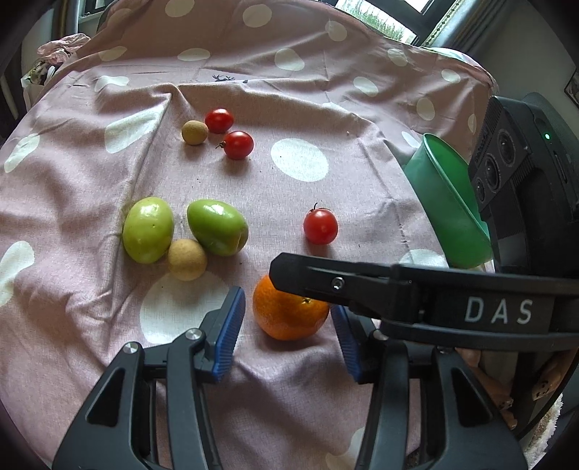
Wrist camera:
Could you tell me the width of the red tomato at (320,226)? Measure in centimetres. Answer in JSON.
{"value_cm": 2.9}
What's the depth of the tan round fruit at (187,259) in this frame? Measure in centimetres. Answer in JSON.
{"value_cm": 12.0}
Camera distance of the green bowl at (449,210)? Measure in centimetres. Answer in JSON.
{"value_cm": 18.6}
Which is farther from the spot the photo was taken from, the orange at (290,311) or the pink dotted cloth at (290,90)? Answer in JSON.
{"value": "pink dotted cloth"}
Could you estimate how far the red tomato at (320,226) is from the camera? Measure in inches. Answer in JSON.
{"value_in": 6.6}
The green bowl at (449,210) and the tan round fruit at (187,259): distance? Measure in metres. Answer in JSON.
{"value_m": 0.238}
